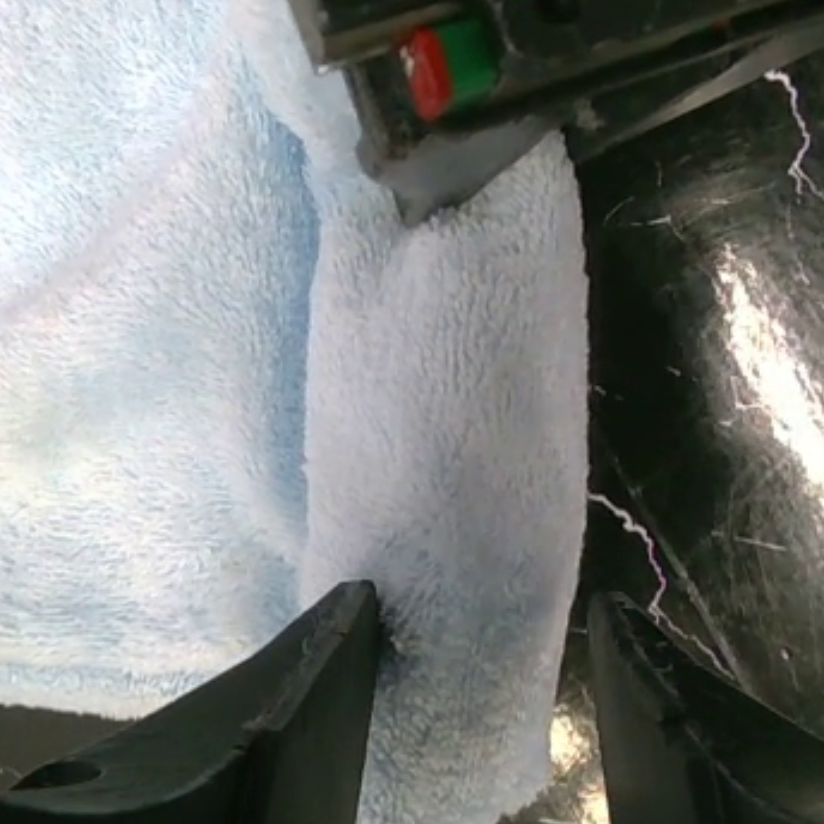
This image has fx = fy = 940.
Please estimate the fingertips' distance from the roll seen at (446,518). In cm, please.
about 1.7 centimetres

